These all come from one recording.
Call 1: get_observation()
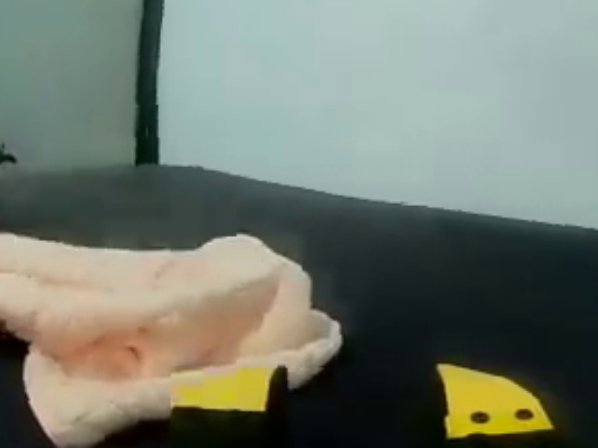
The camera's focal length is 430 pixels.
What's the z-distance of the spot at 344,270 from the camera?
Its depth is about 37.3 centimeters.
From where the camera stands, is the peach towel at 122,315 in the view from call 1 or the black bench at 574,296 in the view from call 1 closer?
The nearer one is the peach towel.
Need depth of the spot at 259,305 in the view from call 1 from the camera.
I'd say 23.5 centimeters.
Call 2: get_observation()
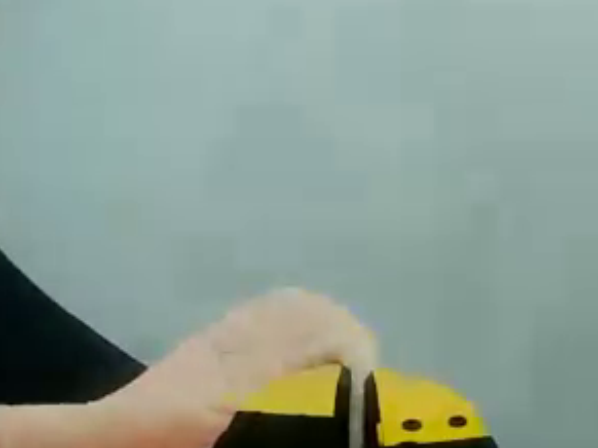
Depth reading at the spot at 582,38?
That's 56.3 centimeters.
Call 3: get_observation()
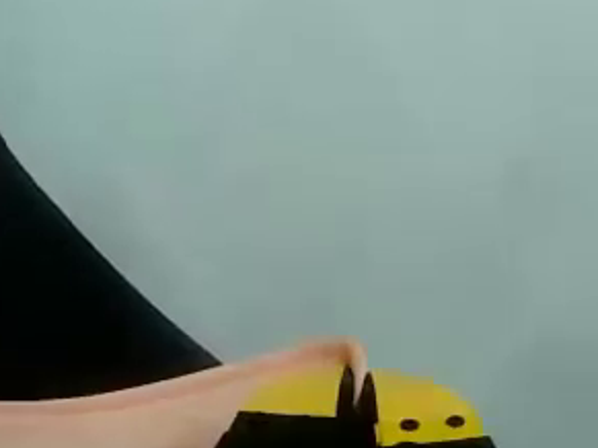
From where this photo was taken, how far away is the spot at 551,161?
45.0 centimeters, roughly.
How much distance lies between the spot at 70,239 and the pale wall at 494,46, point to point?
It comes to 61.2 centimeters.
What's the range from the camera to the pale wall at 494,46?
About 44.5 centimeters from the camera.
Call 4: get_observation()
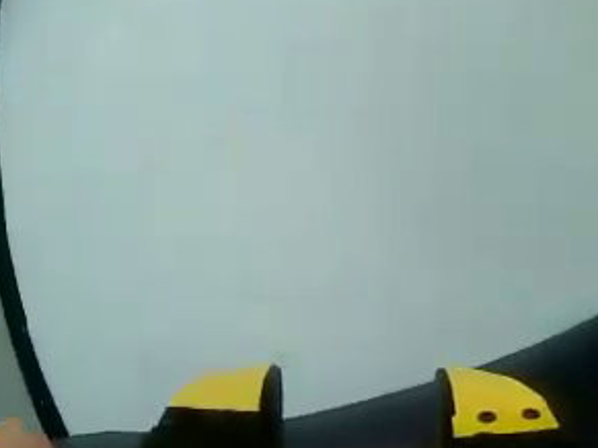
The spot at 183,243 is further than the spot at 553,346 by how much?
25.7 centimeters, approximately.
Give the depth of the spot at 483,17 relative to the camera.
The camera is 42.5 centimeters from the spot at 483,17.
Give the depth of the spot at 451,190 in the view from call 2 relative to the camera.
Roughly 58.5 centimeters.
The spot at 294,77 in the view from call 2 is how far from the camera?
I'd estimate 63.3 centimeters.
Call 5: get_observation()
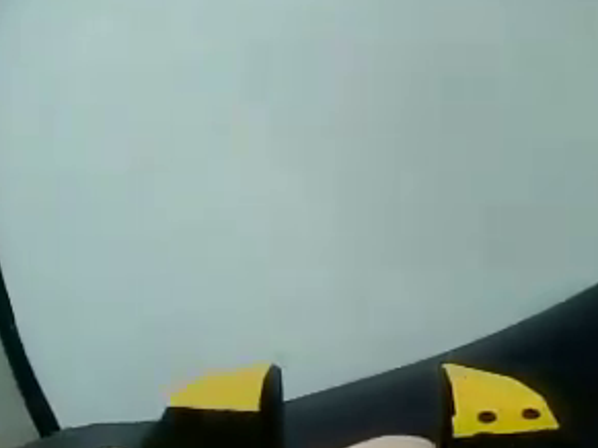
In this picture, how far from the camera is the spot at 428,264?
It's roughly 46.8 centimeters from the lens.
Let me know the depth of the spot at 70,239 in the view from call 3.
Somewhere near 55.8 centimeters.
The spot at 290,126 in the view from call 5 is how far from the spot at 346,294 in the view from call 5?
Looks like 21.2 centimeters.
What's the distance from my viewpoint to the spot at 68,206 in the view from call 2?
I'd estimate 67.7 centimeters.
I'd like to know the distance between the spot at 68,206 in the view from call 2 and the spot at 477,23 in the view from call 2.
About 74.5 centimeters apart.
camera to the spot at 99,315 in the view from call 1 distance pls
Looks like 20.0 centimeters.
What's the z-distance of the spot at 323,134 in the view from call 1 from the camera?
Around 75.5 centimeters.
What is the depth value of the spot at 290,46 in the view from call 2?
It's 63.8 centimeters away.
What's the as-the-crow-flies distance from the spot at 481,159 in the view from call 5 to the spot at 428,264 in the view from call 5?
approx 13.0 centimeters
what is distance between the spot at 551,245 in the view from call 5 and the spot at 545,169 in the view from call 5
Around 8.4 centimeters.
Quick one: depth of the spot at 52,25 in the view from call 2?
Looks like 72.1 centimeters.
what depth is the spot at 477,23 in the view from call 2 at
Roughly 59.5 centimeters from the viewpoint.
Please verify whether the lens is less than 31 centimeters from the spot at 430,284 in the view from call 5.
No
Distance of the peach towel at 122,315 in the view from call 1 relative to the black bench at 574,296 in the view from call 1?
~30.8 centimeters
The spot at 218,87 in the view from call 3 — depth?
The depth is 52.1 centimeters.
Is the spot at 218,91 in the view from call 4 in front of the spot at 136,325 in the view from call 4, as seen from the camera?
Yes
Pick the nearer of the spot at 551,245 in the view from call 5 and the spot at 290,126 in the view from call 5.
Going with the spot at 551,245 in the view from call 5.
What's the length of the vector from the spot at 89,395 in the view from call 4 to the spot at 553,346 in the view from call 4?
Just about 80.5 centimeters.
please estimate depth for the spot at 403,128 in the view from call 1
The spot at 403,128 in the view from call 1 sits about 64.6 centimeters away.
